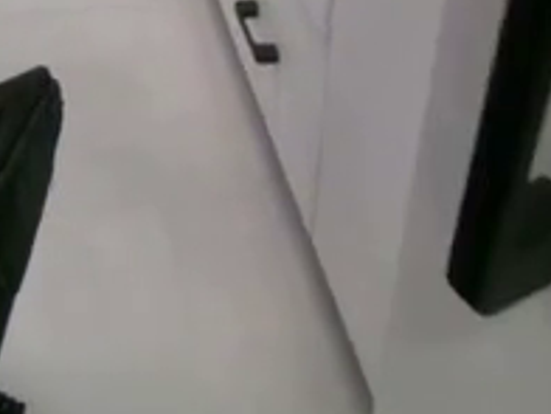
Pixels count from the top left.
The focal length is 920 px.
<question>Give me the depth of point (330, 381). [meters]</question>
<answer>Estimated at 0.822 meters.</answer>
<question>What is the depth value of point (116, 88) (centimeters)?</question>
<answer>Roughly 111.9 centimeters.</answer>
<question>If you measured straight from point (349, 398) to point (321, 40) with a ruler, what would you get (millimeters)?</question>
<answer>roughly 314 millimeters</answer>
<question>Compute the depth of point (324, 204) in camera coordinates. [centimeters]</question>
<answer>It's about 76.9 centimeters away.</answer>
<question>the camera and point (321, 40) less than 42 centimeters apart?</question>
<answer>No</answer>
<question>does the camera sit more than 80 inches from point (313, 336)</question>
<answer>No</answer>
